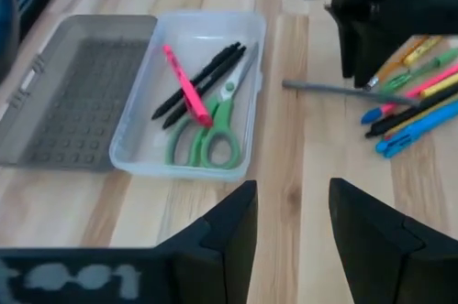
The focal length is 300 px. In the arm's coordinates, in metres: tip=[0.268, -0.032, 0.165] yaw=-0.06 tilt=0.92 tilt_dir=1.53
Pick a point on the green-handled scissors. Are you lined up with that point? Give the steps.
Green-handled scissors: pixel (218, 103)
Spot straight below the gripper: (286, 273)
Offset right in the picture: about -0.070 m
Offset up in the picture: about 0.174 m
Picture right, in the arm's axes = (cos(yaw), sin(yaw)) = (cos(-0.06), sin(-0.06)) = (0.998, -0.060)
Picture up, in the arm's axes = (-sin(yaw), cos(yaw)) = (0.060, 0.998)
Move = offset right * picture right + offset up * picture up = -0.070 * (0.998, -0.060) + 0.174 * (0.060, 0.998) = (-0.059, 0.178) m
Goal = tip + move = (0.268, -0.032) + (-0.059, 0.178) = (0.209, 0.146) m
Distance to move = sqrt((-0.059)^2 + 0.178^2) = 0.188 m
Lined up (within 0.02 m)? 0.188 >= 0.02, so no
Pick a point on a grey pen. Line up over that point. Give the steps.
Grey pen: pixel (382, 98)
Spot straight below the gripper: (286, 273)
Offset right in the picture: about 0.111 m
Offset up in the picture: about 0.174 m
Picture right, in the arm's axes = (cos(yaw), sin(yaw)) = (cos(-0.06), sin(-0.06)) = (0.998, -0.060)
Picture up, in the arm's axes = (-sin(yaw), cos(yaw)) = (0.060, 0.998)
Move = offset right * picture right + offset up * picture up = 0.111 * (0.998, -0.060) + 0.174 * (0.060, 0.998) = (0.121, 0.167) m
Goal = tip + move = (0.268, -0.032) + (0.121, 0.167) = (0.389, 0.135) m
Distance to move = sqrt(0.121^2 + 0.167^2) = 0.206 m
Lined up to begin with (within 0.02 m)? 0.206 >= 0.02, so no
